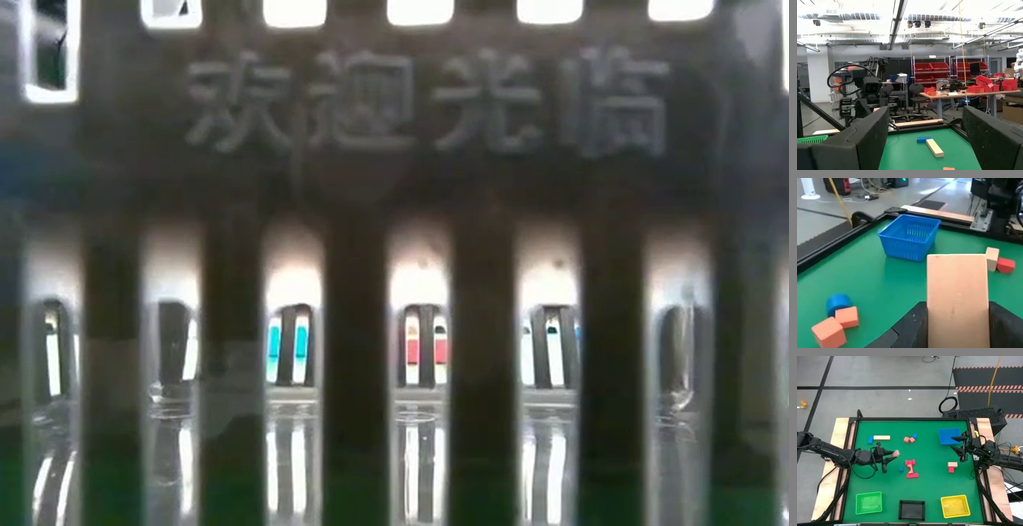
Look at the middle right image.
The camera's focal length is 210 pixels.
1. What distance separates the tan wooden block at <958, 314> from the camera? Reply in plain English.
From the viewpoint of this photo, the tan wooden block at <958, 314> is 0.097 meters away.
